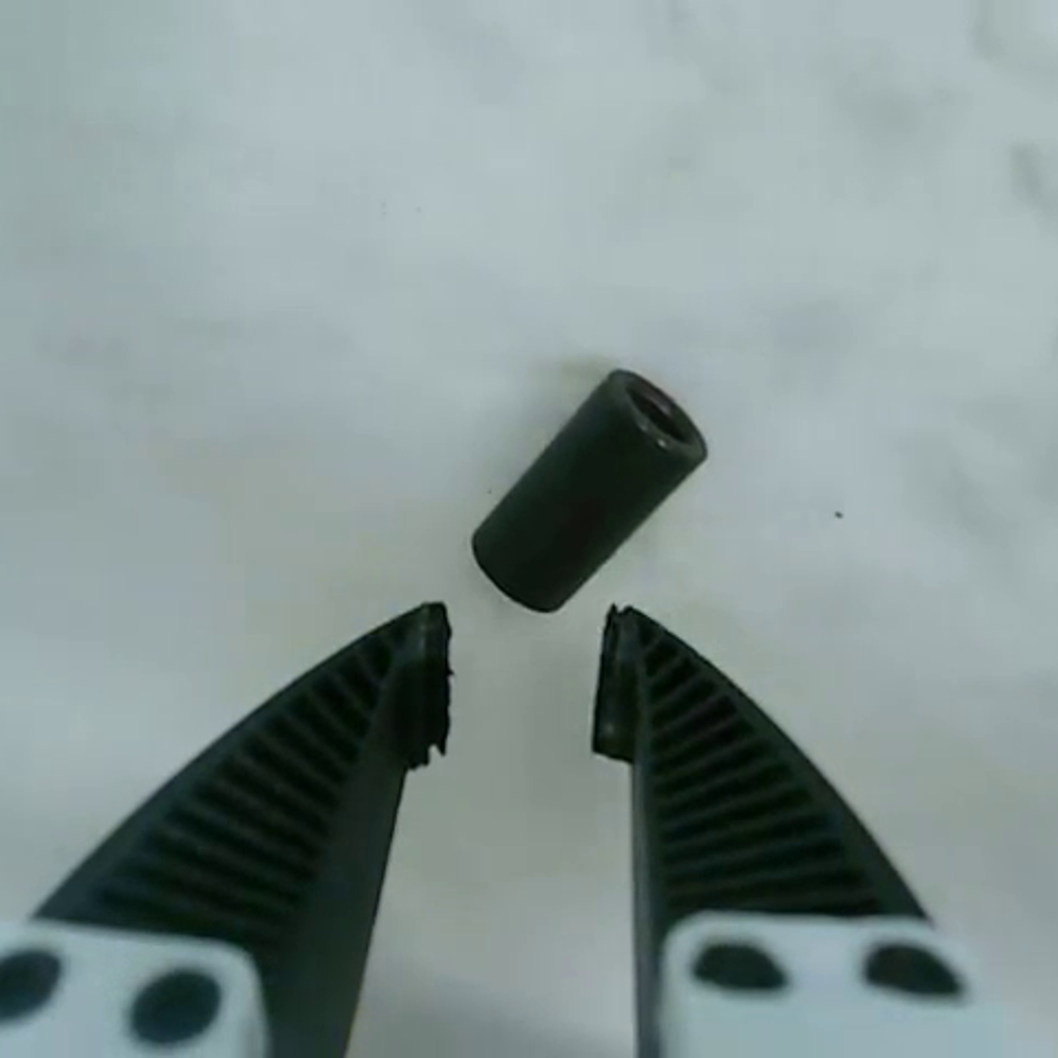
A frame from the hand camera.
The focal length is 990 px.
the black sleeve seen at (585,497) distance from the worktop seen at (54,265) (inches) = 4
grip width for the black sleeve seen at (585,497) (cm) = 2
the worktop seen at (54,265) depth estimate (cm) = 17
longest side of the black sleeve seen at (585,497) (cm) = 4
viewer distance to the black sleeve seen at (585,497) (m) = 0.15
